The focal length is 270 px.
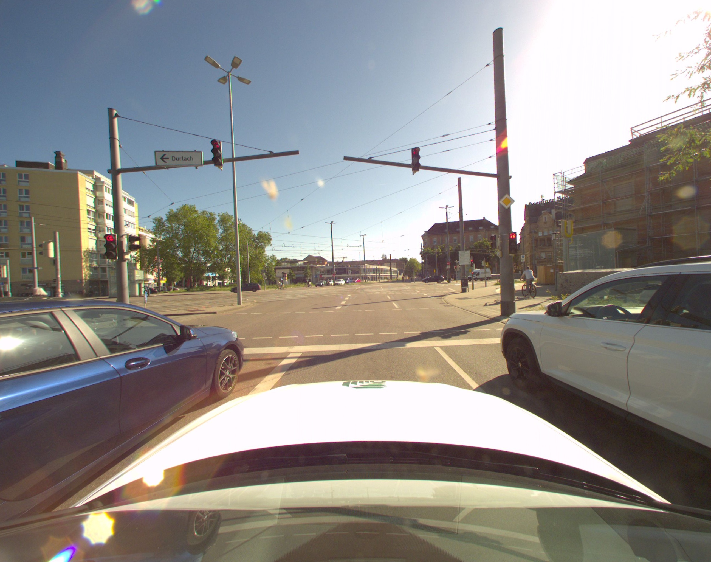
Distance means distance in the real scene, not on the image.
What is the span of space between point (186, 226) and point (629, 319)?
6700 centimetres

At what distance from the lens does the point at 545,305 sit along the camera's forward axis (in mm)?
2927

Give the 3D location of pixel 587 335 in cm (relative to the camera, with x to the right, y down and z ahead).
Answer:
(217, 53, 254)

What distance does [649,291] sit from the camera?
6.96ft

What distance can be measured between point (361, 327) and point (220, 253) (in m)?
65.3

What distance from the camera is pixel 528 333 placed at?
337 centimetres

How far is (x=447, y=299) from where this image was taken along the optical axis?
18.2 m

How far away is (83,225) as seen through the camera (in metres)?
49.4

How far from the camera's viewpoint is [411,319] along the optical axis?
33.0 feet

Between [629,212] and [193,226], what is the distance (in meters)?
69.1

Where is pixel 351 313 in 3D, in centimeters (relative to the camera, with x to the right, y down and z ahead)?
(-42, 154, 1219)

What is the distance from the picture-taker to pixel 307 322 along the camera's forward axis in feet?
32.1

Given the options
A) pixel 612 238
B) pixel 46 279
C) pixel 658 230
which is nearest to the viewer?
pixel 612 238

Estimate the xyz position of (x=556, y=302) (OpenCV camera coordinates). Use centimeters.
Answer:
(221, 25, 300)

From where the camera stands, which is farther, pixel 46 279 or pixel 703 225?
pixel 46 279

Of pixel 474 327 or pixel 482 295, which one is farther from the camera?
pixel 482 295

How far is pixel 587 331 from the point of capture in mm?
2546

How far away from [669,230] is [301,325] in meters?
32.1

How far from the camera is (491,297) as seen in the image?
16.9 meters

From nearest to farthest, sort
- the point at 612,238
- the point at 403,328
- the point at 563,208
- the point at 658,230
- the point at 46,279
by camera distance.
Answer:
the point at 403,328 < the point at 612,238 < the point at 658,230 < the point at 563,208 < the point at 46,279

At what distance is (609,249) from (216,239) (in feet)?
221

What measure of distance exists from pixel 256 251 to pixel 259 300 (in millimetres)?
59072

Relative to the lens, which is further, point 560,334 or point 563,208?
point 563,208
